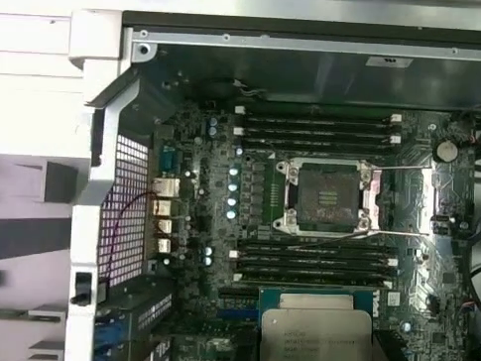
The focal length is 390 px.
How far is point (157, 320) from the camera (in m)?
0.329
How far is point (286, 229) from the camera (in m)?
0.382
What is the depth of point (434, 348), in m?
0.379
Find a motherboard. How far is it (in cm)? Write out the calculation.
Pixel: (295, 195)
Edge pixels: (149, 243), (450, 243)
Size in pixels = 450 - 149 = 301 px
Physical size ≈ 28.9 cm
Distance = focal length · physical size / size in pixels = 390 · 28.9 / 301 = 37.4 cm
